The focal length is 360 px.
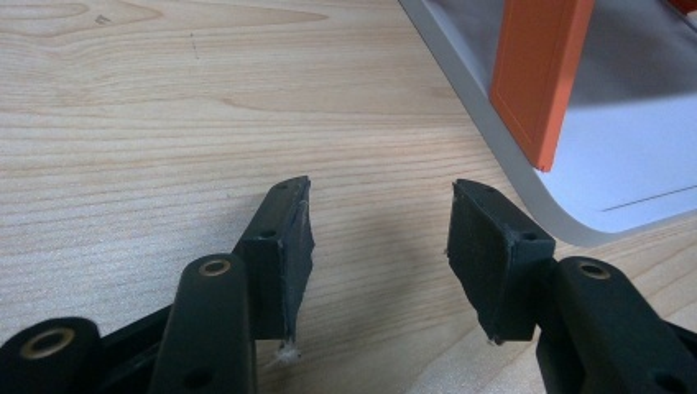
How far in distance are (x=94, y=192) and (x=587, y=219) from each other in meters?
0.162

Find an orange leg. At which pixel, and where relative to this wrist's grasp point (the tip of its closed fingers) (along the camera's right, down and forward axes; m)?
[540, 74], offset (0.058, -0.051, 0.012)

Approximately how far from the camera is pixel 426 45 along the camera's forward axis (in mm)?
180

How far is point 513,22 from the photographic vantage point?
0.435ft

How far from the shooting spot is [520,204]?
140mm

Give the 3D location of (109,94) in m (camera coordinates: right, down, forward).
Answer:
(-0.080, -0.035, 0.119)

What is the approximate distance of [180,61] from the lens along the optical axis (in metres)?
0.134

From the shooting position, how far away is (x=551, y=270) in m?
0.068

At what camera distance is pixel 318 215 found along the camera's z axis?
11.5 centimetres

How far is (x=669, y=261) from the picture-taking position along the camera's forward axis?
0.471ft

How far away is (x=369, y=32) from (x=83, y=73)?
0.120 meters

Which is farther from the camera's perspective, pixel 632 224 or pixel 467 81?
pixel 467 81

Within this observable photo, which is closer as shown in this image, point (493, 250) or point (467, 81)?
point (493, 250)

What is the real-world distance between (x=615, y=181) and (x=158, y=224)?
0.570 ft

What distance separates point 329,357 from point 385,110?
9.7cm

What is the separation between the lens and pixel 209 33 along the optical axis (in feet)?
0.477

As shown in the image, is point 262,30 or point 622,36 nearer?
point 262,30

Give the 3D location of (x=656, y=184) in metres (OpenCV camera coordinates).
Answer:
(0.135, -0.006, 0.155)
